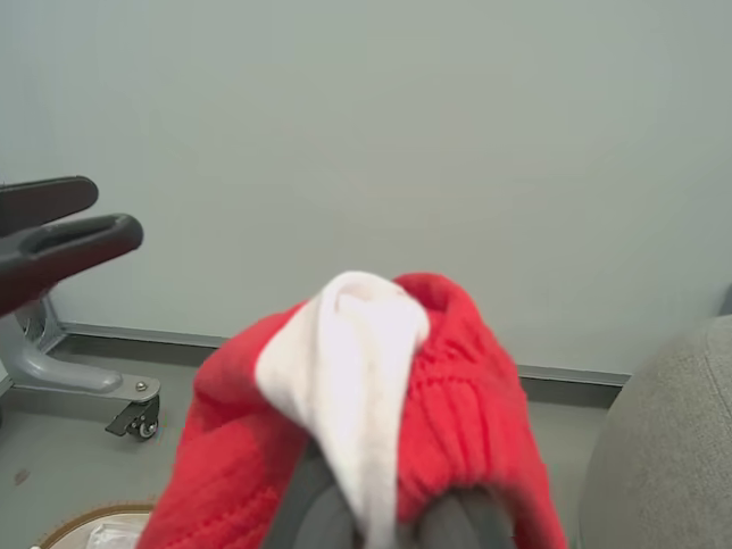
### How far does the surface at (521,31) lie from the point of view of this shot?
0.562 m

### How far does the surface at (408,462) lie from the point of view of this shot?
0.073 m

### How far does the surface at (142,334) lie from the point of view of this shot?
0.843 m

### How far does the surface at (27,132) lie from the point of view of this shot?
0.712 m

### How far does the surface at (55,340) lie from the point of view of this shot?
0.859 m

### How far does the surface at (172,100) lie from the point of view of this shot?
0.660 m

